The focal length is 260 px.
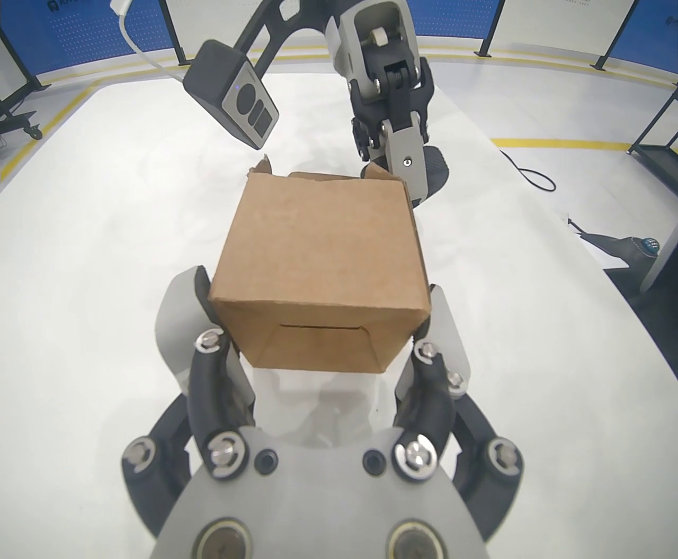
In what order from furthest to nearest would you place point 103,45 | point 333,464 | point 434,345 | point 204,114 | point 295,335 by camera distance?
point 103,45 → point 204,114 → point 295,335 → point 434,345 → point 333,464

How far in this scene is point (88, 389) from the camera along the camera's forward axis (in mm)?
144

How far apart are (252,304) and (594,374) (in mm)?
222

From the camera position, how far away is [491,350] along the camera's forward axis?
0.542 feet

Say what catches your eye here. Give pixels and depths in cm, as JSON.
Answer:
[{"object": "tabletop", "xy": [95, 254], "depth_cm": 20.2}, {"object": "carton", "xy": [323, 233], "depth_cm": 10.8}]

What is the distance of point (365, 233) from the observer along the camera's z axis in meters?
0.109

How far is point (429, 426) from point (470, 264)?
0.587 feet

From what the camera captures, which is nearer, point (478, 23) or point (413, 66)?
point (413, 66)

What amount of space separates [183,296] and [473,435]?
0.349ft

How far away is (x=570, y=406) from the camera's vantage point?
144mm

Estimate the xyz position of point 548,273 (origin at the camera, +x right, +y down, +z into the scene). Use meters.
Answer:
(0.189, -0.009, 0.204)

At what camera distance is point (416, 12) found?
2.127 m

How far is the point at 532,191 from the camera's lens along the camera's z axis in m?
0.270

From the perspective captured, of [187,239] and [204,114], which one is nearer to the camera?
[187,239]

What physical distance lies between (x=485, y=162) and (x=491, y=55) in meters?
3.379

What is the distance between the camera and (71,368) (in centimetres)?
15.0

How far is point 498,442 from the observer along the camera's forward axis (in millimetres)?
68

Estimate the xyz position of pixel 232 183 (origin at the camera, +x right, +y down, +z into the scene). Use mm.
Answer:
(-94, -103, 256)
